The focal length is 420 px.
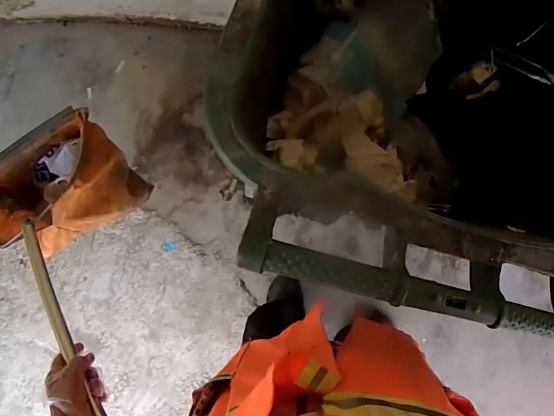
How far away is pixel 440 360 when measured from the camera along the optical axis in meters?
1.444

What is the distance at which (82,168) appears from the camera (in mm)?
761

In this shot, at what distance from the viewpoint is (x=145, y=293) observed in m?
1.377

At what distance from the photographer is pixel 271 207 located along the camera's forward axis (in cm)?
38.3

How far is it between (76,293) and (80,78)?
0.768 metres

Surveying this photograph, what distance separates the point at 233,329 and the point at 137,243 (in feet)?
1.452

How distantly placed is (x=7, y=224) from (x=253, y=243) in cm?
72.1

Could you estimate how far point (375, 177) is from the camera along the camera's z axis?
2.468ft

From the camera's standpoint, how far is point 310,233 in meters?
1.422

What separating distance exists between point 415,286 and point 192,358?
1.180 metres

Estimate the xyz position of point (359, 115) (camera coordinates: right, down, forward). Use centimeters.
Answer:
(14.6, -17.2, 75.2)

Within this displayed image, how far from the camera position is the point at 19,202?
3.411 feet

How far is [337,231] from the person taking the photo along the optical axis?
4.617 feet

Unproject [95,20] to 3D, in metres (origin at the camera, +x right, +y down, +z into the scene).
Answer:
(-0.737, -0.740, 1.428)

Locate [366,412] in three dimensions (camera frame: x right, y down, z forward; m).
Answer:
(0.070, 0.168, 0.312)

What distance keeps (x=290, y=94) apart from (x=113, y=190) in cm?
48.7

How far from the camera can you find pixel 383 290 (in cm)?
34.6
